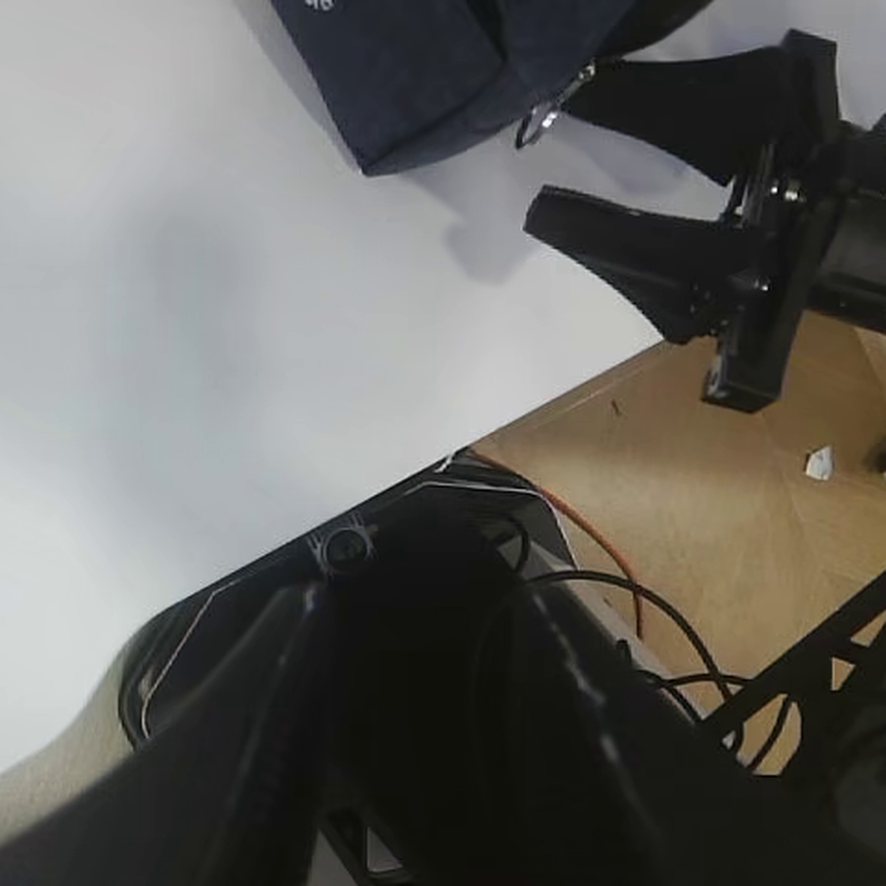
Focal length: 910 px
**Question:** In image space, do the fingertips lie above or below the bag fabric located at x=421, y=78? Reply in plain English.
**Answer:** In the shot, the fingertips are below the bag fabric located at x=421, y=78.

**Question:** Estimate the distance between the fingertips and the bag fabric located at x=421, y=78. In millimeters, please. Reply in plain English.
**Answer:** Something like 242 mm.

